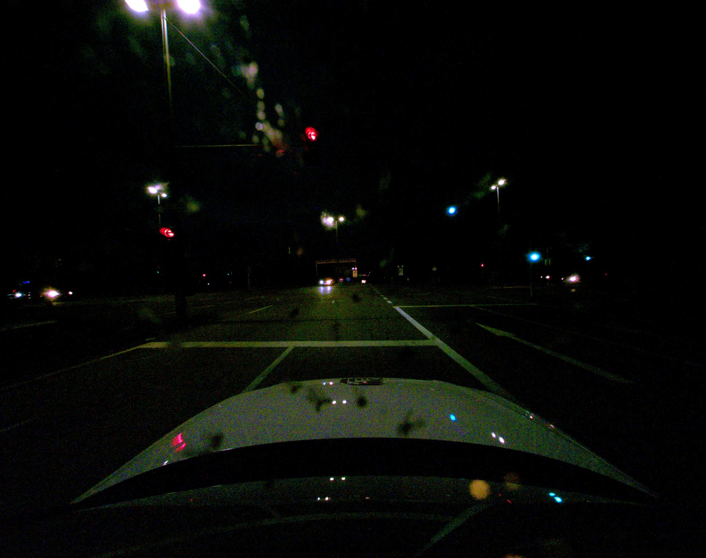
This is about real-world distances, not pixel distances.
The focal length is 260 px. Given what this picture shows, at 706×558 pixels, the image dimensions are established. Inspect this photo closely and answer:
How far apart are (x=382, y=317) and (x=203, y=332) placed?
5935mm

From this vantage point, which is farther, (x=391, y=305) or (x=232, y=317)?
(x=391, y=305)

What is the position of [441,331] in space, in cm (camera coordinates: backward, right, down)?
(-729, 229, 147)

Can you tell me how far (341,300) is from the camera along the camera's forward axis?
18.4 m

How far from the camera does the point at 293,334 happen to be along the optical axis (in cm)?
721

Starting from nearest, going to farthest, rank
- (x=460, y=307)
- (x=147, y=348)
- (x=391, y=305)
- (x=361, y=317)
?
(x=147, y=348), (x=361, y=317), (x=460, y=307), (x=391, y=305)

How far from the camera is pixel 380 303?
51.2ft

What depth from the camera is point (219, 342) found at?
6439 mm

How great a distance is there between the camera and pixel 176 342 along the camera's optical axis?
653 centimetres

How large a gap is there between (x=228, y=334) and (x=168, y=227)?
16.0 feet

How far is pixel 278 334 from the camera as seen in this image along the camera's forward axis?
739 cm

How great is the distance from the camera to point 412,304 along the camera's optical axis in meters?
14.4

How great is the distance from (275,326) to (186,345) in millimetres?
2561

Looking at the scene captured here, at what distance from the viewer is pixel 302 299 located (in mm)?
19538

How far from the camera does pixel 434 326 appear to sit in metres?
8.07

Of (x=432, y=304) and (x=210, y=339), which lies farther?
(x=432, y=304)

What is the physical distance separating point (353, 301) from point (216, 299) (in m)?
12.8

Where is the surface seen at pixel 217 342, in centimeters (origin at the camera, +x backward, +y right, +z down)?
(-649, -345, 157)

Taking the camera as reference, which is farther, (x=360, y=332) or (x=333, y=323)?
(x=333, y=323)

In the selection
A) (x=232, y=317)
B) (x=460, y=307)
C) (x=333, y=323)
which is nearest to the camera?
(x=333, y=323)

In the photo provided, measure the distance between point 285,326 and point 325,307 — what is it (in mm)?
5605

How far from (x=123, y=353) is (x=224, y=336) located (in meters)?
2.05

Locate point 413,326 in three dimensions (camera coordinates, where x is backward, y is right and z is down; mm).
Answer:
(-8109, 1711, 1476)
